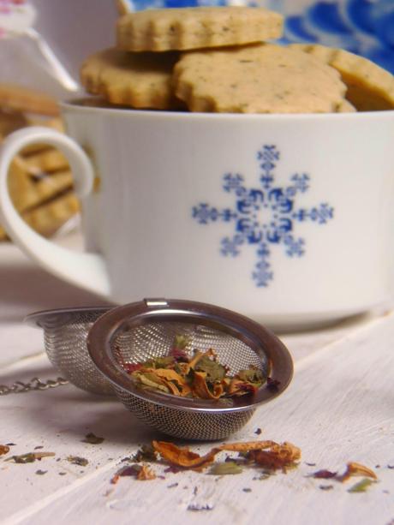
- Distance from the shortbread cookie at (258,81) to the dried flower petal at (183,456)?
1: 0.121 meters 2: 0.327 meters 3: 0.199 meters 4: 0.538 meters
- 1
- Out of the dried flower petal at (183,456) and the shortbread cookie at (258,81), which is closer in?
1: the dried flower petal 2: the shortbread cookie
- 1
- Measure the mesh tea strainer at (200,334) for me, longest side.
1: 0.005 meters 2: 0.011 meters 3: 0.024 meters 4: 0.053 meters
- 4
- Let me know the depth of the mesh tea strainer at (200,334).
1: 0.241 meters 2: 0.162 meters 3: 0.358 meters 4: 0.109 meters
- 3
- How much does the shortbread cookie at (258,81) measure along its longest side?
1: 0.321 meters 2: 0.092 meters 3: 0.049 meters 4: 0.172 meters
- 3
